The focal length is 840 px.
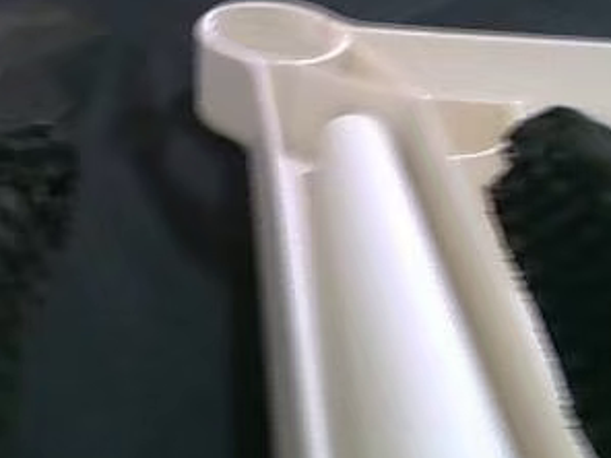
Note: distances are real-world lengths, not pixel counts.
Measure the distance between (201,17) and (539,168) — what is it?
0.261 metres

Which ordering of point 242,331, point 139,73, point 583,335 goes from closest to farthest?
point 583,335 → point 242,331 → point 139,73

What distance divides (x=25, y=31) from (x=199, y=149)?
102 mm

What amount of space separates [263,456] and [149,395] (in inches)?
1.05

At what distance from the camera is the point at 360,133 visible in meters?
0.221

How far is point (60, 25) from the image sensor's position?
313mm

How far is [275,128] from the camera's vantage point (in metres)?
0.225

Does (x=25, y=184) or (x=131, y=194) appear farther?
(x=131, y=194)

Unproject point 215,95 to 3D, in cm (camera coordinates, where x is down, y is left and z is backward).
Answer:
(-4.2, 2.8, -26.2)

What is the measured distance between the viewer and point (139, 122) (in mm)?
264

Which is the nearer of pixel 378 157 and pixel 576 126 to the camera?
pixel 576 126

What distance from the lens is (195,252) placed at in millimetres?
218

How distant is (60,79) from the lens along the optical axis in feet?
0.920

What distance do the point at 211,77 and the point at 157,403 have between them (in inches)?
4.68

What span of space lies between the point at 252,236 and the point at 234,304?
2.7 cm

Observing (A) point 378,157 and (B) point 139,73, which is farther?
(B) point 139,73

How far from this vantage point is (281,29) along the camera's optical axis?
283 mm

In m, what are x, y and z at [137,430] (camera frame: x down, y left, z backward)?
(0.040, 0.034, -0.170)

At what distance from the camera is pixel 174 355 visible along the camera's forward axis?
7.38 inches

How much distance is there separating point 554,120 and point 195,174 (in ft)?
0.519

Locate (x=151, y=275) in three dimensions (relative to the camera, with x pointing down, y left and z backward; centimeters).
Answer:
(1.2, 3.8, -20.7)

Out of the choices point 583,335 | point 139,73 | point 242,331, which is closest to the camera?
point 583,335

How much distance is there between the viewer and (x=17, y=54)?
290 mm
